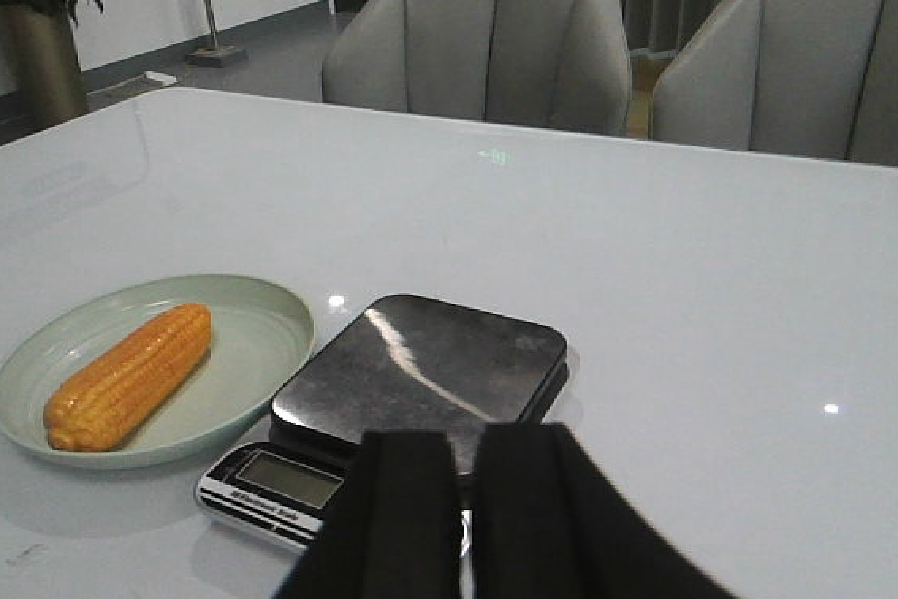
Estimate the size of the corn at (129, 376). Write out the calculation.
Real size ≈ 13.0 cm
Endpoints: (55, 447), (205, 306)
Size in pixels = √((205 - 55)² + (447 - 306)²) = 206 px
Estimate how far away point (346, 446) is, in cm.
40.8
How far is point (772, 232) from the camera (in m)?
0.673
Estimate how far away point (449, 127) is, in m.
0.952
